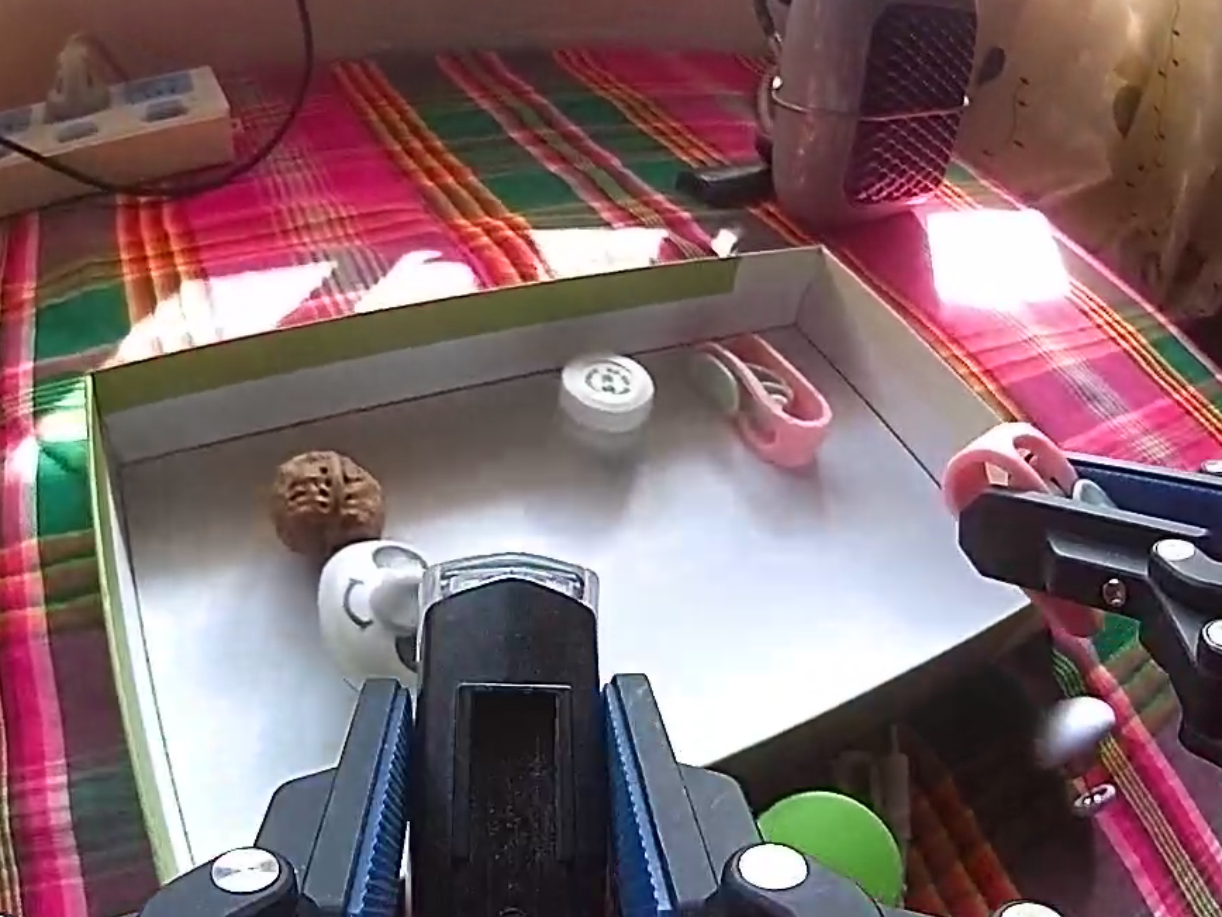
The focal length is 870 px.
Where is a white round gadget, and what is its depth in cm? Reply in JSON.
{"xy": [607, 397], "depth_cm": 23.9}
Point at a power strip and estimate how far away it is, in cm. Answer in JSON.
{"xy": [168, 124], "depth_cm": 34.3}
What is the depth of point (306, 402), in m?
0.242
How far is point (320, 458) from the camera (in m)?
0.211
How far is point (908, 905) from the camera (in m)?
0.163
